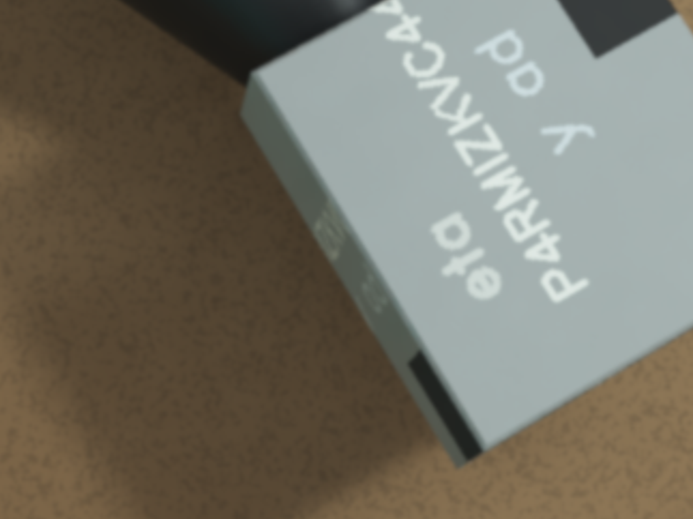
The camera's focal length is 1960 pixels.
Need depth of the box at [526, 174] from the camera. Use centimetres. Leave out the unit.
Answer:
35.1
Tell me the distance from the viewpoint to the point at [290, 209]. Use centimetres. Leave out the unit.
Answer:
42.5
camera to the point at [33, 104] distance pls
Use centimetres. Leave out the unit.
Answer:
42.7
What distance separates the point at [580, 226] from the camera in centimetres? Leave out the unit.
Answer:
35.0
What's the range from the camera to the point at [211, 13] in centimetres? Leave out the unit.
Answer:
37.5
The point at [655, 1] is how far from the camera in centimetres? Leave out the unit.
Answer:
36.2
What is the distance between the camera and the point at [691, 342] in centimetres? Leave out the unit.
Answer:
42.3
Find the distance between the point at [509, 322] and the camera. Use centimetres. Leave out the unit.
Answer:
34.4
